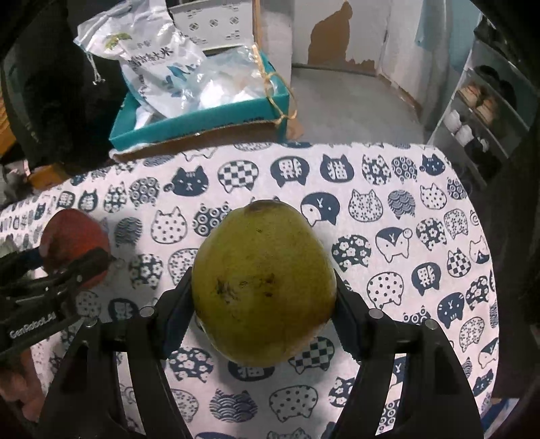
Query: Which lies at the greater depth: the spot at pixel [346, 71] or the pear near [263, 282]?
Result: the spot at pixel [346, 71]
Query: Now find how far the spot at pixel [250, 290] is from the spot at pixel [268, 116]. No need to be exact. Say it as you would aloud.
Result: thirty-five centimetres
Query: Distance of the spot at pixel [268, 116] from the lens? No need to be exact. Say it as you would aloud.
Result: thirty-five centimetres
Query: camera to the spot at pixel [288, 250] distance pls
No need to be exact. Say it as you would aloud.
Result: eight centimetres
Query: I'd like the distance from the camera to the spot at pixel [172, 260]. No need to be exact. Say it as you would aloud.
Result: eighteen centimetres
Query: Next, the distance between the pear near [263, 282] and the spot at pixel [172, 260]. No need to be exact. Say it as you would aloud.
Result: fourteen centimetres
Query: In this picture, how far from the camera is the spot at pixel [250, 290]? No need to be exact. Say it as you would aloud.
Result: seven centimetres
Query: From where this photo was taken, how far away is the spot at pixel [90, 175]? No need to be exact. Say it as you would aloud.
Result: twenty-one centimetres
